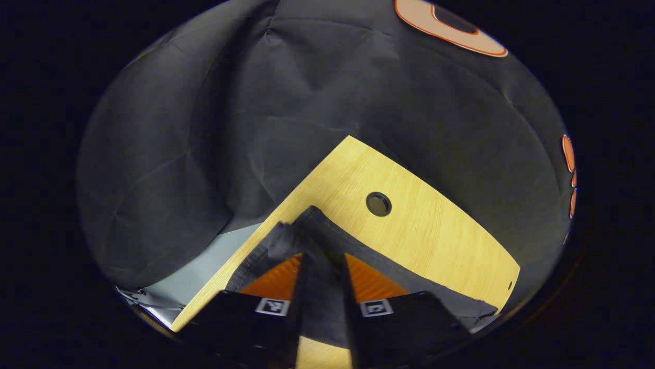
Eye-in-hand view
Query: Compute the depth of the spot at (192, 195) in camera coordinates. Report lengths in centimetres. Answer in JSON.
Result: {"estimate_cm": 47.8}
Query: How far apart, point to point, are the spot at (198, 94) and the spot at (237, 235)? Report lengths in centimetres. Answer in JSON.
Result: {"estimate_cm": 88.8}
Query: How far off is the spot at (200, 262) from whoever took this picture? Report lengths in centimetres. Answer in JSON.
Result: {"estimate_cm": 68.7}
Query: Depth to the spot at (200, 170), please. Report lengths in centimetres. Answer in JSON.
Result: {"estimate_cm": 45.3}
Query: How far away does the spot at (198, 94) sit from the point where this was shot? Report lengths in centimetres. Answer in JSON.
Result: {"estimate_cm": 27.2}
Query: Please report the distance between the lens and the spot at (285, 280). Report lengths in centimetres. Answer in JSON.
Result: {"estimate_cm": 9.4}
